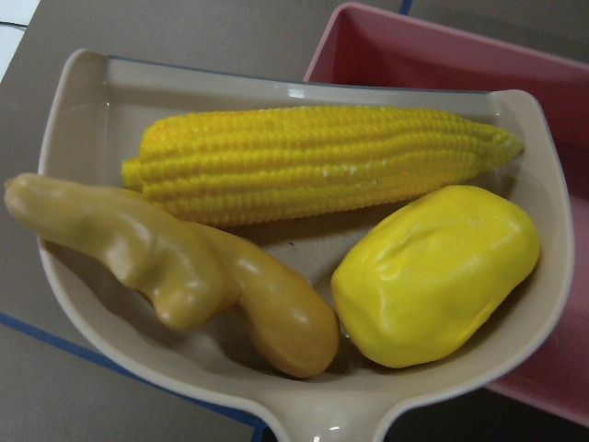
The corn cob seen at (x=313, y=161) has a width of 45 millimetres.
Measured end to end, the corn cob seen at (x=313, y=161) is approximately 182 millimetres.
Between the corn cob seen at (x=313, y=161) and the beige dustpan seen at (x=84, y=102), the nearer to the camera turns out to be the corn cob.
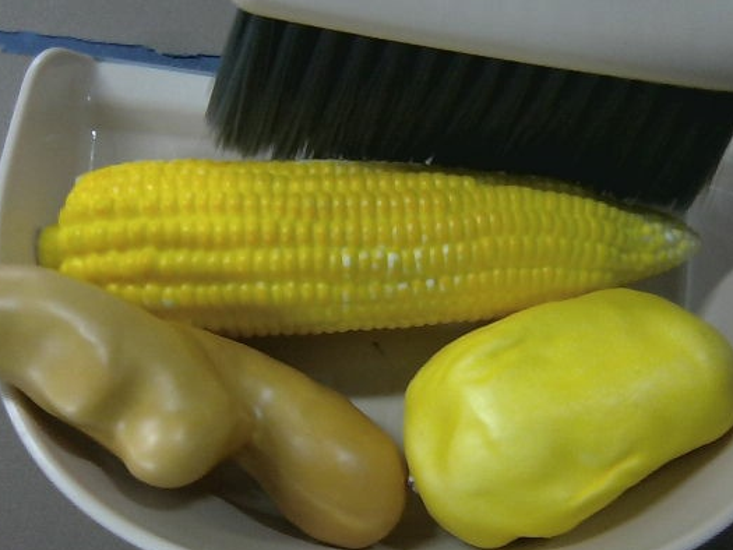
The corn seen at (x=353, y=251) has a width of 45 millimetres.
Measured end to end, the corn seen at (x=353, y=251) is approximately 186 millimetres.
